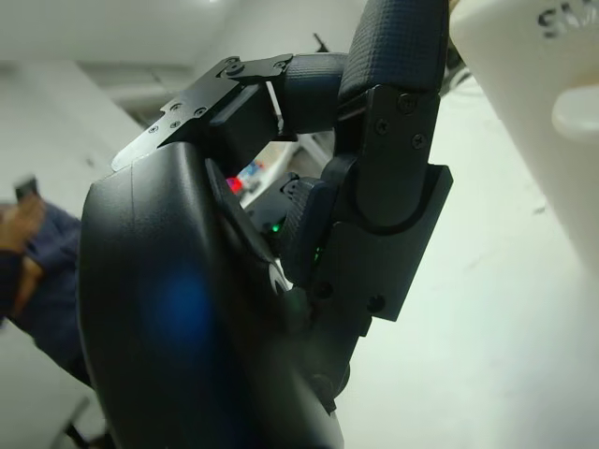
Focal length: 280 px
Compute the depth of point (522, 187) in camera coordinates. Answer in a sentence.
The camera's distance to point (522, 187) comes out to 0.247 m.
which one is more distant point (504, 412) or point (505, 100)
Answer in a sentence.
Of the pair point (504, 412) and point (505, 100), the one farther out is point (504, 412).
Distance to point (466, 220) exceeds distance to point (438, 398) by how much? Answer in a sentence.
With point (438, 398) set to zero depth, point (466, 220) sits at 0.098 m.
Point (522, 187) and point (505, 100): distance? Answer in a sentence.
Going straight from point (522, 187) to point (505, 100) covers 0.190 m.
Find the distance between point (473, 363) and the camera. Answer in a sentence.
Relative to the camera, point (473, 363) sits at a depth of 0.174 m.
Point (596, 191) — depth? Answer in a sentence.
Seen from the camera, point (596, 191) lies at a depth of 0.101 m.
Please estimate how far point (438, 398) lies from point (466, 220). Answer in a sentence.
The real-world distance between point (438, 398) and point (466, 220) is approximately 0.168 m.
